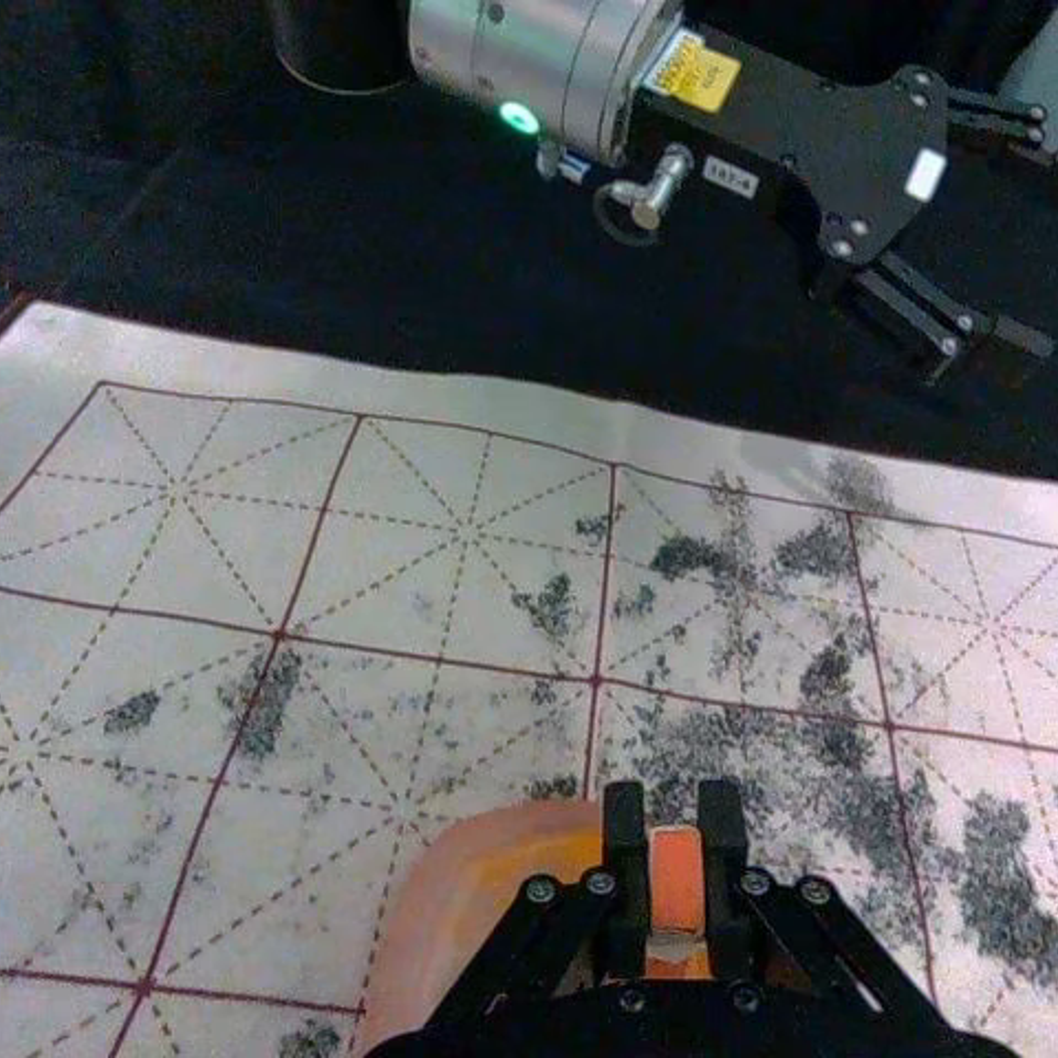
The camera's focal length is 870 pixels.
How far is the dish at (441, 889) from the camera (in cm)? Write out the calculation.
Physical span ≈ 6.7 cm
Edges: (364, 990), (571, 799)
Span in the image = √((571 - 364)² + (990 - 799)²) = 282 px
Depth = focal length × physical span / span in the image = 870 × 6.7 / 282 = 20.7 cm
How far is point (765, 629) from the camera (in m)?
0.305
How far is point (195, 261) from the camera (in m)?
0.382
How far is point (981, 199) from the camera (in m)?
0.601
